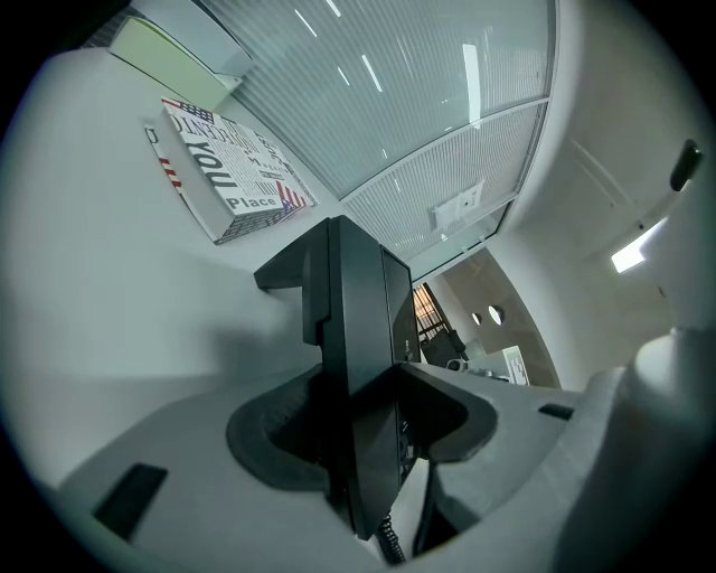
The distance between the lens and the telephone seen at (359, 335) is 3.9 inches.
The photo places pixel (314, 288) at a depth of 4.2 inches.
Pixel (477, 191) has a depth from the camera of 43.9 inches.
